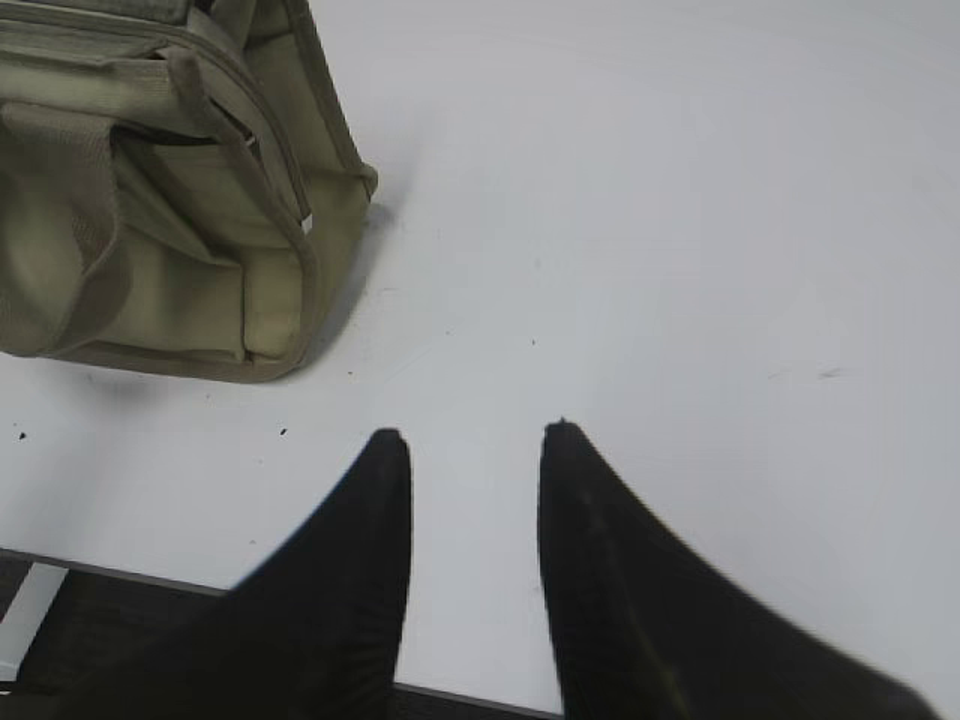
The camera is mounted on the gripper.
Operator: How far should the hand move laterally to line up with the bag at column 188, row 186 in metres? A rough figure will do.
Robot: 0.13m to the left
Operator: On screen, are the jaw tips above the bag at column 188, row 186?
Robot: no
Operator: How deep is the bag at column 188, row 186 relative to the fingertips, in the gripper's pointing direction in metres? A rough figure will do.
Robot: 0.24m
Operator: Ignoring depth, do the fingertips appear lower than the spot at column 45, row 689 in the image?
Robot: no
